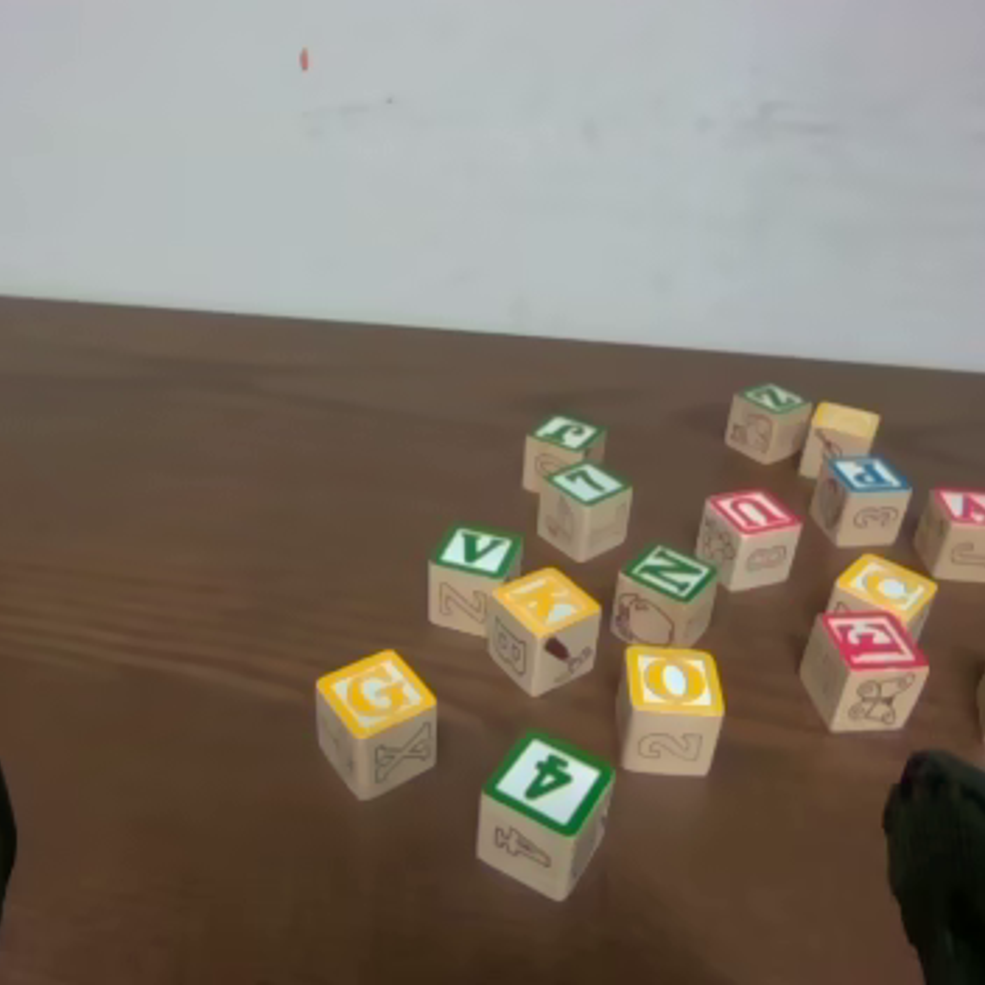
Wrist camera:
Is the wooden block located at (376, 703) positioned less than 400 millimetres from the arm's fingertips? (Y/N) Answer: Y.
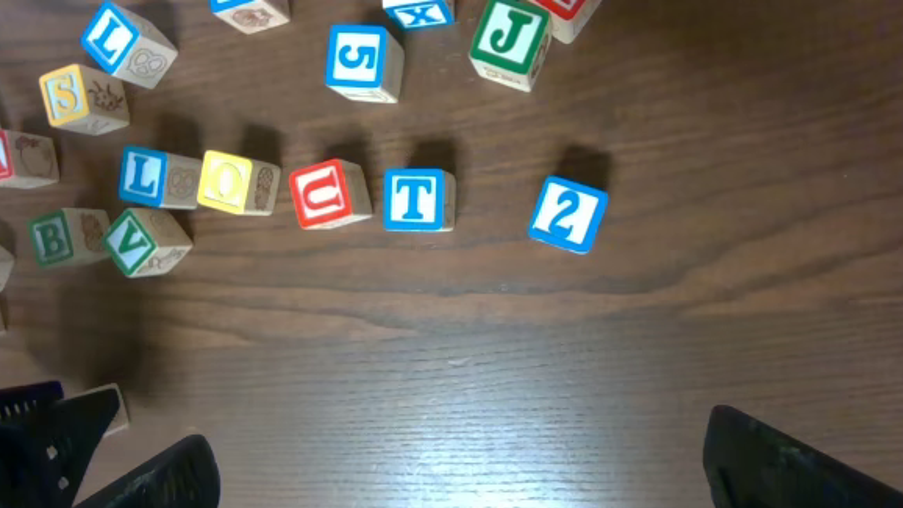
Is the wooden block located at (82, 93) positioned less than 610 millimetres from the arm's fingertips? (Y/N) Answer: Y.
